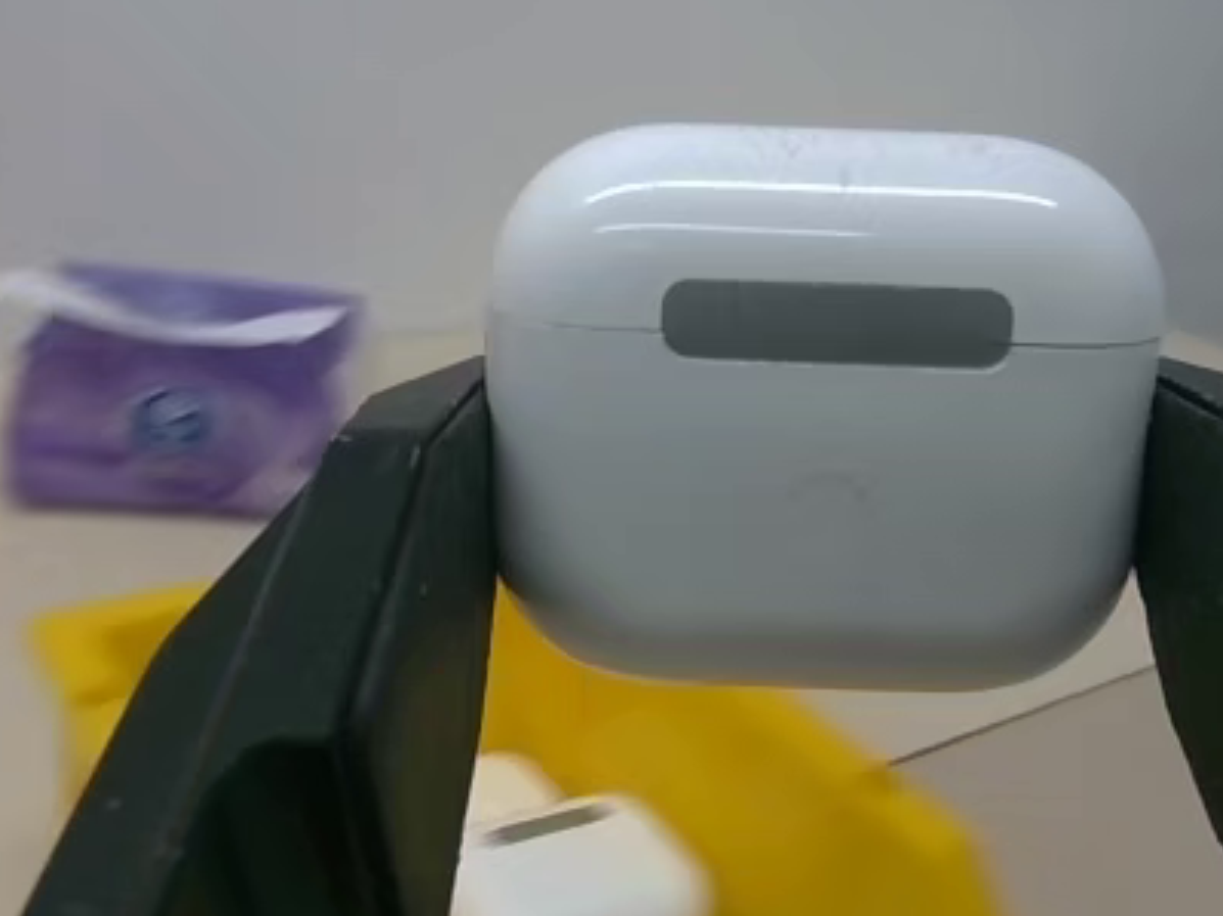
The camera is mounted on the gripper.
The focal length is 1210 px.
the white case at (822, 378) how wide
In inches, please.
approximately 1.9 inches
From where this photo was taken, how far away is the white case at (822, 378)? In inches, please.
approximately 3.3 inches
